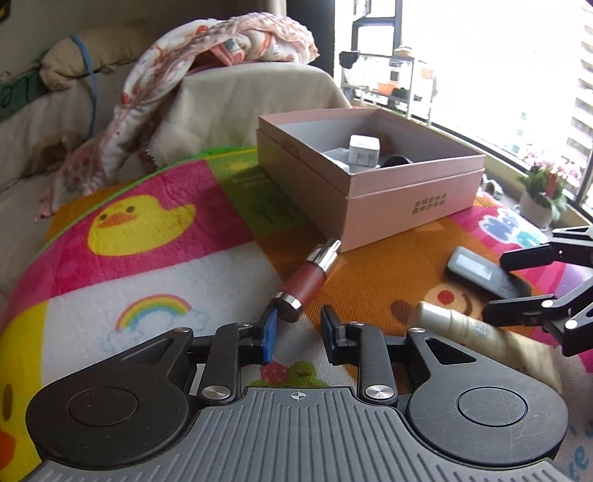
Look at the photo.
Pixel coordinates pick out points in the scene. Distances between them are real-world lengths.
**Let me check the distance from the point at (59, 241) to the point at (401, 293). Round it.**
about 34 cm

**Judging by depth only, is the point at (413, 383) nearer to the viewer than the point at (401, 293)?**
yep

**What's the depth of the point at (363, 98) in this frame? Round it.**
about 259 cm

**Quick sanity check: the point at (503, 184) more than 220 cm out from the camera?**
nope

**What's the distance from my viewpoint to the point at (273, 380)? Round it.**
about 14 cm

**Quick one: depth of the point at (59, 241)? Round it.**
about 22 cm

